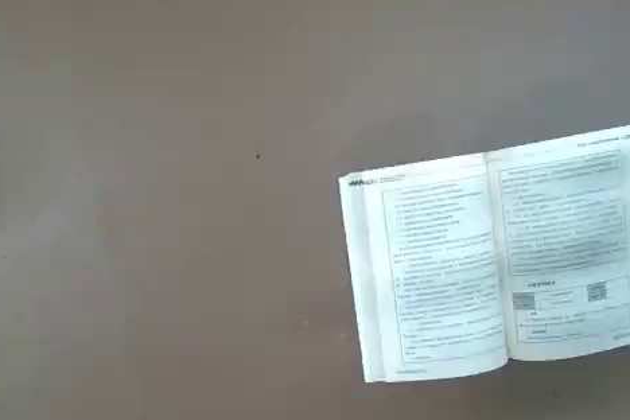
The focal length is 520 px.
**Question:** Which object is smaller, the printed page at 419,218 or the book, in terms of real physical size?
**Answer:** The printed page

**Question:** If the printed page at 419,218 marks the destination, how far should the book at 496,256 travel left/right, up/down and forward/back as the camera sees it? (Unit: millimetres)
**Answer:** 94 mm to the left, 39 mm up, 26 mm back

